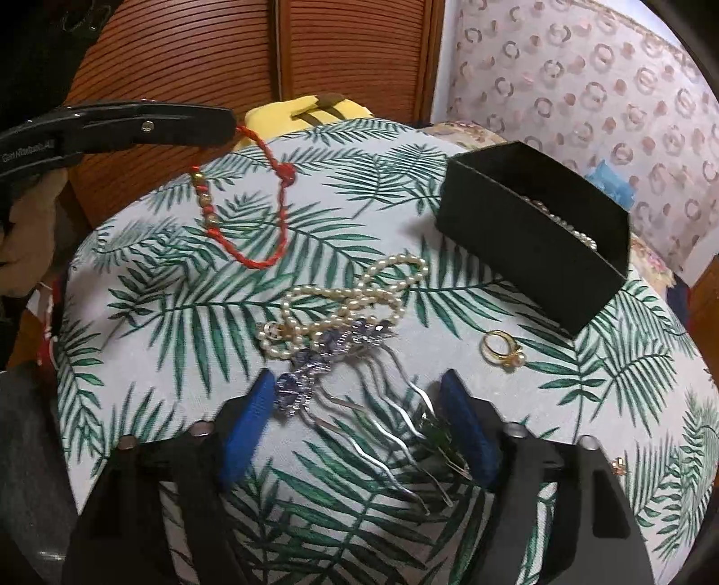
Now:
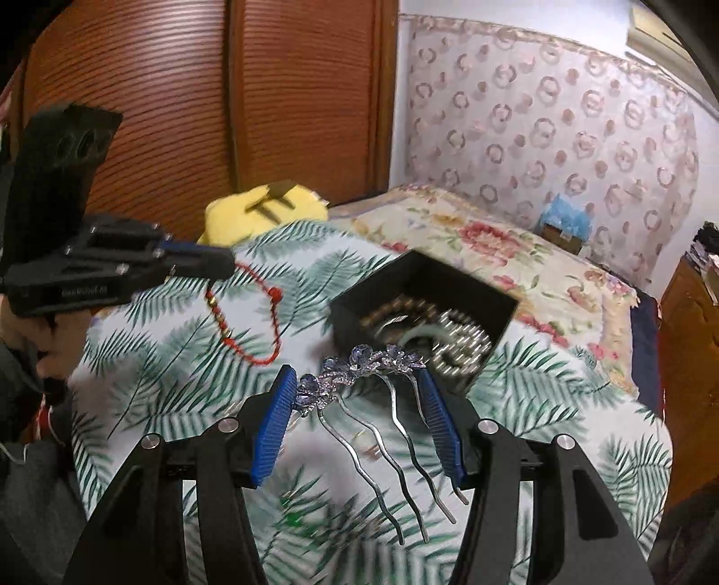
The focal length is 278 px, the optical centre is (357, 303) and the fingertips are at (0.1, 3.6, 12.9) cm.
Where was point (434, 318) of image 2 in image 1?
[546, 213]
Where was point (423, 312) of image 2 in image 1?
[533, 206]
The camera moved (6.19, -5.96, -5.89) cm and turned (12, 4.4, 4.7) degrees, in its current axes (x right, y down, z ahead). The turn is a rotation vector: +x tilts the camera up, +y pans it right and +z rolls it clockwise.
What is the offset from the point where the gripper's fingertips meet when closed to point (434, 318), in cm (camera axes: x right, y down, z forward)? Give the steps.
Match in image 1: (546, 213)
Lens distortion: too large to triangulate
Depth ≈ 26.6 cm
Right of the camera ≈ 7.6 cm
Down from the camera ≈ 1.4 cm
From the fingertips = (right, down, depth) - fingertips = (7.6, 1.4, 26.6) - (0.1, 3.6, 12.9) = (7.5, -2.2, 13.7) cm
Between the fingers? no
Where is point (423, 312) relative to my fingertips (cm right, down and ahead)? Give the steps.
Match in image 1: (533, 206)
Lens distortion: too large to triangulate
Depth ≈ 27.5 cm
Right of the camera = (x - centre x) × depth / focal length = (423 - 357) × 27.5 / 278 = 6.5 cm
Down from the camera = (y - centre y) × depth / focal length = (312 - 303) × 27.5 / 278 = 0.9 cm
From the fingertips = (right, down, depth) - fingertips = (6.5, 0.9, 27.5) - (0.1, 3.6, 12.9) = (6.4, -2.7, 14.6) cm
Between the fingers? no
